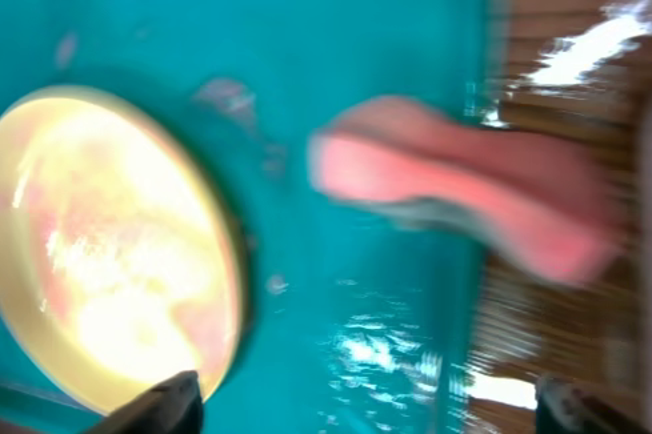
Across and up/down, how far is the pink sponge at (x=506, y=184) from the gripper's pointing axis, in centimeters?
4.7 cm to the right, 2.6 cm up
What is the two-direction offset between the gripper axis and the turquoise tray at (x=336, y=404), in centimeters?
1.7 cm to the left, 10.4 cm down
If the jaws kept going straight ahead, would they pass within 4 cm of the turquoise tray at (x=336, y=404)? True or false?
false
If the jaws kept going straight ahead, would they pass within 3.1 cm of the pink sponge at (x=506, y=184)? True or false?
false
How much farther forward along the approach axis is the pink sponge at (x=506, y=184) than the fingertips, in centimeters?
7.0 cm
